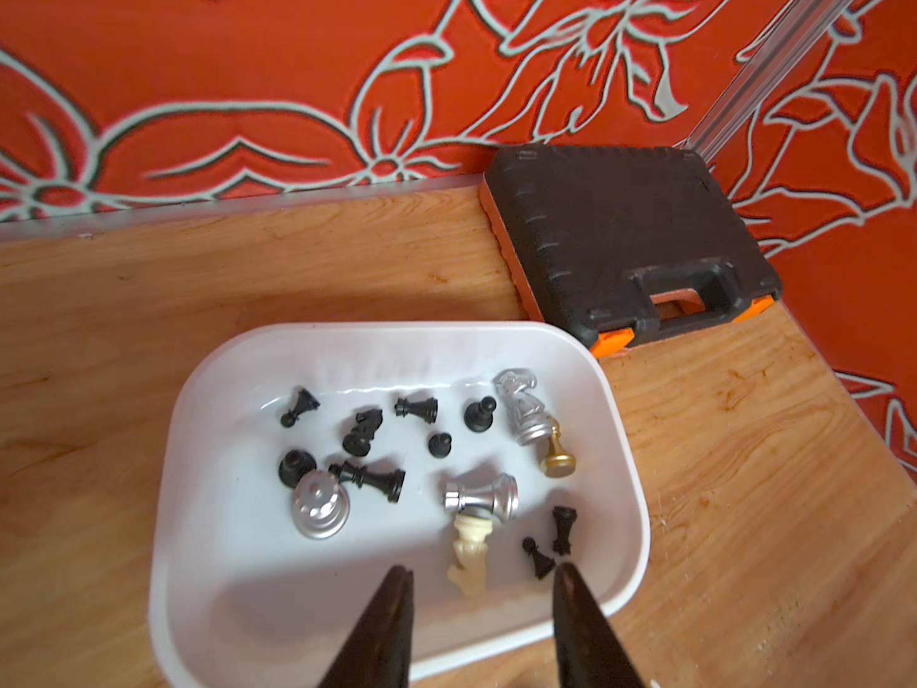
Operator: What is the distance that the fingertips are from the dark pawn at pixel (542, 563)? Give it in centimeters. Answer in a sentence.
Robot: The Euclidean distance from the gripper fingertips to the dark pawn at pixel (542, 563) is 19.6 cm.
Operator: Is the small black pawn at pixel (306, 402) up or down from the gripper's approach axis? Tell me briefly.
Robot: Go down.
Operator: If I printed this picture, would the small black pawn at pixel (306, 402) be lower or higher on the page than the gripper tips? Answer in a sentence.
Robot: In the picture, the small black pawn at pixel (306, 402) appears higher than the gripper tips.
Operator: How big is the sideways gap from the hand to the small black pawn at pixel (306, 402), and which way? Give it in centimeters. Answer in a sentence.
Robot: The lateral shift required before the jaws line up with the small black pawn at pixel (306, 402) is 10.9 cm to the left.
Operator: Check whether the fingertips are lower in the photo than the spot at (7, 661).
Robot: No.
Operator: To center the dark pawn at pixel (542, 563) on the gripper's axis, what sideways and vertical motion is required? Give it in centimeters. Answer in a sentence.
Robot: The gripper should go 4.0 cm to the right and 15.0 cm down.
